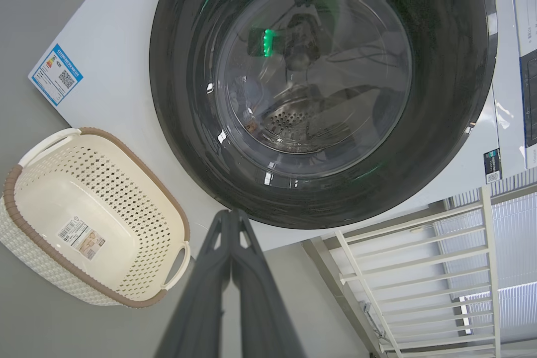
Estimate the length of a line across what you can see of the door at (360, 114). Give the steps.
Real size ≈ 44.2 cm
Edges: (157, 114), (479, 114)
Size in the image = 479 − 157 = 322 px
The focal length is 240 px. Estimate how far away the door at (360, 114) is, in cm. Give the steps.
Distance from the camera = focal length × real size / size in the image = 240 × 44.2 / 322 = 32.9 cm
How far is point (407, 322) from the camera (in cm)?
139.0
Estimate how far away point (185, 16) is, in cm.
30.9
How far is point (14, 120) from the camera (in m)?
0.418
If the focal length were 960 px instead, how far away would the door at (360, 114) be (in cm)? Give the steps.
Distance from the camera = focal length × real size / size in the image = 960 × 44.2 / 322 = 131.8 cm
